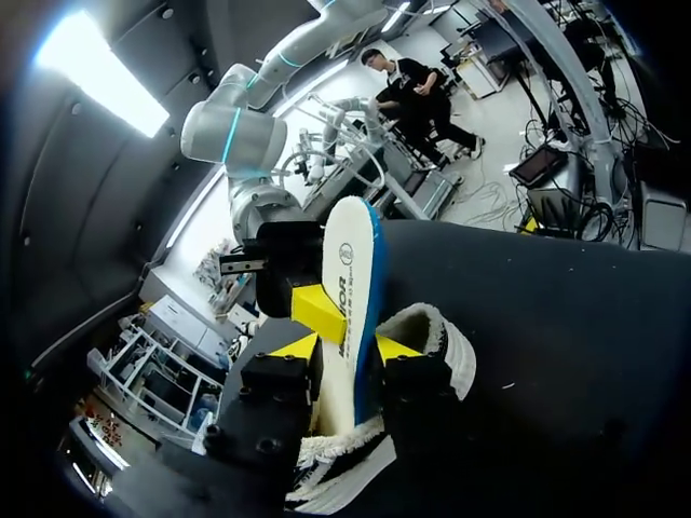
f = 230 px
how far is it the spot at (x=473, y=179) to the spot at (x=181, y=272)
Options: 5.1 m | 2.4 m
5.1 m
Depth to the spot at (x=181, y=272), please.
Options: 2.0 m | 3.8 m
3.8 m
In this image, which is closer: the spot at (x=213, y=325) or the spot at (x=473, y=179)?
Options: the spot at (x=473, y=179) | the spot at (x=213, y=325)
the spot at (x=473, y=179)
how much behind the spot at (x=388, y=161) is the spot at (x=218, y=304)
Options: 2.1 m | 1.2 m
2.1 m
